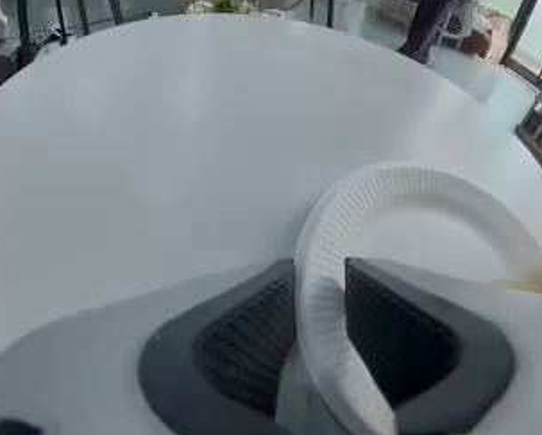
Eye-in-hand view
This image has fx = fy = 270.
**Question:** How far does the camera sit from the plate at (423, 217) (m)? Round it.
**Answer:** 0.14 meters.

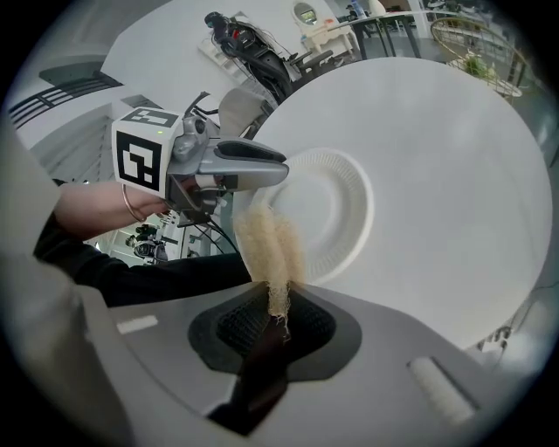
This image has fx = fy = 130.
**Question:** How far does the camera sit from the loofah at (266, 244) (m)? Round it.
**Answer:** 0.11 meters.

